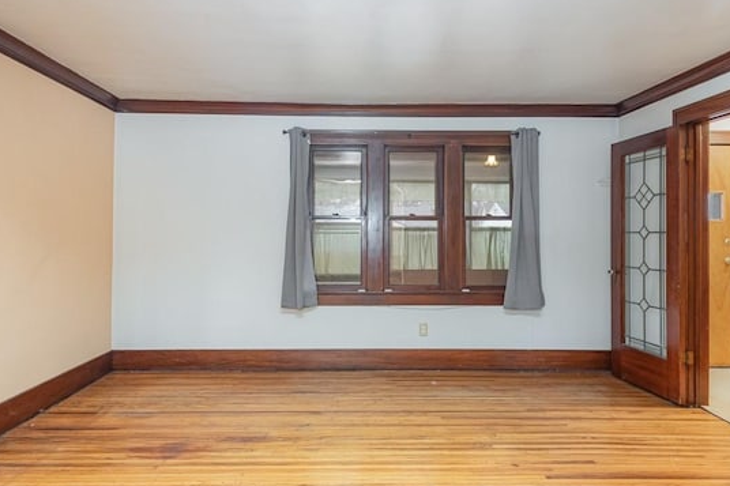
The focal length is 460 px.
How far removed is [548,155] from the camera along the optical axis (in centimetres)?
437

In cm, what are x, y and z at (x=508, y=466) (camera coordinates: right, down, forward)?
(80, 124, 259)

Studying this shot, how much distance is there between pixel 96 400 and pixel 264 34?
2958mm

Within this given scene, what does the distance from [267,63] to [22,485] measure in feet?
9.33

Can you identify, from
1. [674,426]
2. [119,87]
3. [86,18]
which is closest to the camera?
[86,18]

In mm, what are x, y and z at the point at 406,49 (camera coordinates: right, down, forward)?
(268, -1248, 2908)

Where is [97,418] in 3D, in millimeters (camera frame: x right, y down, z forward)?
(-1847, 1210, 3200)

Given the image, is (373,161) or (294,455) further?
(373,161)

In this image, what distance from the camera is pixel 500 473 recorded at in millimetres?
2522

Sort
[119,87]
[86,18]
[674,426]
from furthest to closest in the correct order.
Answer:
[119,87] → [674,426] → [86,18]

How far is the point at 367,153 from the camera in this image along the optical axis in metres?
4.35

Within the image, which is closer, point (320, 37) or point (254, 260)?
point (320, 37)

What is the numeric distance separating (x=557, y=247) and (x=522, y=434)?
203 centimetres

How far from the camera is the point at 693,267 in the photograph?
3470mm

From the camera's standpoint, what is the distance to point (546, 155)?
14.3ft

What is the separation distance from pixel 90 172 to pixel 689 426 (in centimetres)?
493

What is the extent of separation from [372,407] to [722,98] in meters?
3.26

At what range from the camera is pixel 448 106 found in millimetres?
4261

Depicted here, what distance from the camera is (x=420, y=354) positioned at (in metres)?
4.36

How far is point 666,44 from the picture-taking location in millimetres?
2850

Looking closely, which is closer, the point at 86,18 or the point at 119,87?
the point at 86,18

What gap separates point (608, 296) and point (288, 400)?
3116 millimetres

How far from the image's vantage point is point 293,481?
7.97 ft
